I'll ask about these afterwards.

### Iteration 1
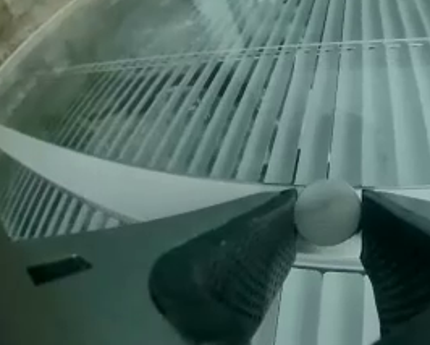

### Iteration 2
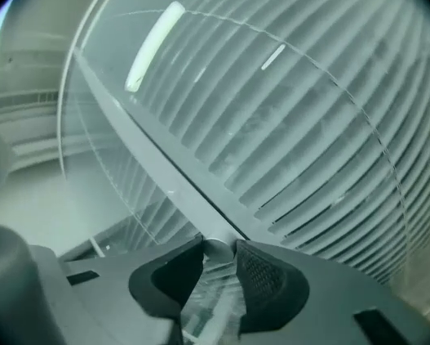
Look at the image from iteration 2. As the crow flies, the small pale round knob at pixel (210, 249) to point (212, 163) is 93 millimetres.
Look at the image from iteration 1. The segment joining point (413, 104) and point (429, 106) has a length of 11 millimetres.
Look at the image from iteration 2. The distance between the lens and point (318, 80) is 90 millimetres.
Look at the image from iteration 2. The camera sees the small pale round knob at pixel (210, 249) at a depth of 103 millimetres.
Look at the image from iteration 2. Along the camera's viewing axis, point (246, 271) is 84 millimetres out.
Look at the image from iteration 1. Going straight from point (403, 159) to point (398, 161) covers 3 millimetres.
